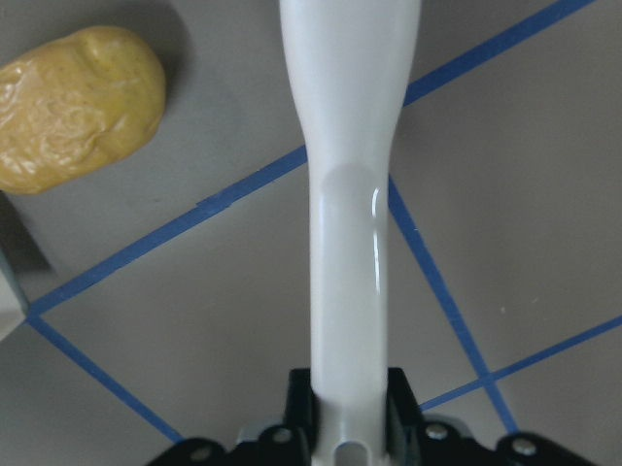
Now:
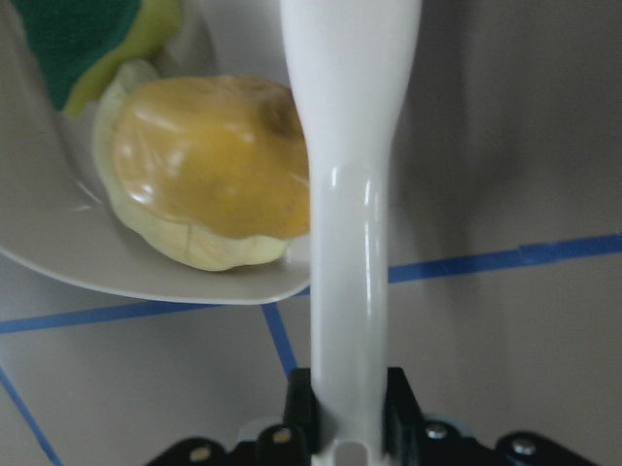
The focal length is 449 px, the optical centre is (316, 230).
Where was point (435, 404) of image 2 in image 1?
[214, 345]
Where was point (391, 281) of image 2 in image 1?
[124, 265]
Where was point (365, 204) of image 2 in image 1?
moved
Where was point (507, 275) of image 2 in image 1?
[206, 231]
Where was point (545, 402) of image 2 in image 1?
[288, 314]
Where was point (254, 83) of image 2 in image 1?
out of view
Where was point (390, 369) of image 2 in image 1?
on the gripper
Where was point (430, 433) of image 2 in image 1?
on the gripper
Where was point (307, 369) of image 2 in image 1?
on the gripper
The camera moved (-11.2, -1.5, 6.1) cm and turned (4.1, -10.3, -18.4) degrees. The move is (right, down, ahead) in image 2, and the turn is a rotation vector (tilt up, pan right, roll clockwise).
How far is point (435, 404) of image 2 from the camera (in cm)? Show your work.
In image 1: (214, 345)
Lens distortion: small
Corrected for the turn = (214, 345) rotated by (-4.1, 10.3, 18.4) degrees = (259, 350)
Parallax in x = 259 - 435 = -176 px
Pixels from centre = 259 - 316 = -57 px
Depth = (focal length * move right - pixels from centre * move ahead) / parallax = (449 * (-11.2) - (-57) * 6.1) / (-176) = (-5028.8 - (-347.7)) / (-176) = -4681.1 / (-176) = 26.6 cm
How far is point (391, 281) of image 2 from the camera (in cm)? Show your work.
In image 1: (124, 265)
Lens distortion: small
Corrected for the turn = (124, 265) rotated by (-4.1, 10.3, 18.4) degrees = (206, 247)
Parallax in x = 206 - 391 = -185 px
Pixels from centre = 206 - 316 = -110 px
Depth = (focal length * move right - pixels from centre * move ahead) / parallax = (449 * (-11.2) - (-110) * 6.1) / (-185) = (-5028.8 - (-671)) / (-185) = -4357.8 / (-185) = 23.6 cm
